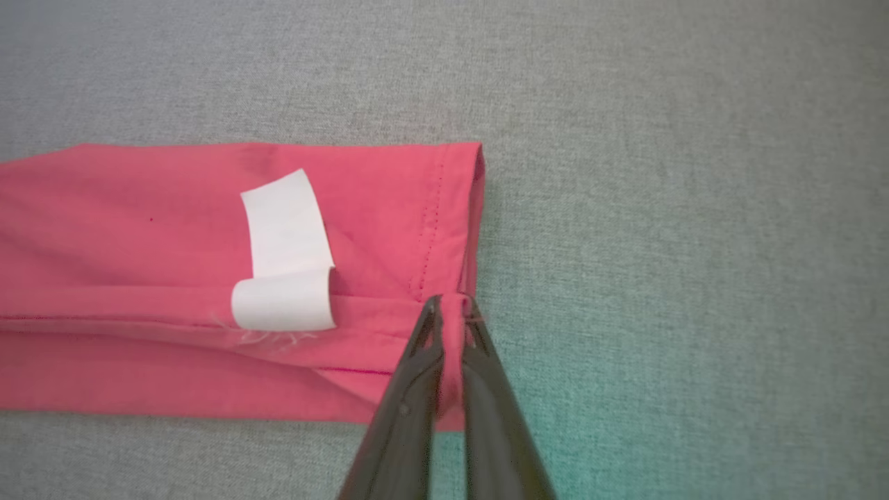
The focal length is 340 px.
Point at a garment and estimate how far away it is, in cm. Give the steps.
Position in the image: (125, 231)
Edges: (242, 144), (242, 417)
Apparent size = 417 - 144 = 273 px
Actual size ~ 11.1 cm
Depth = focal length * actual size / apparent size = 340 * 11.1 / 273 = 13.8 cm
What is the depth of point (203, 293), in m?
0.119
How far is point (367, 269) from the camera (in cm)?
12.3
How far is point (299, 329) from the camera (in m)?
0.113
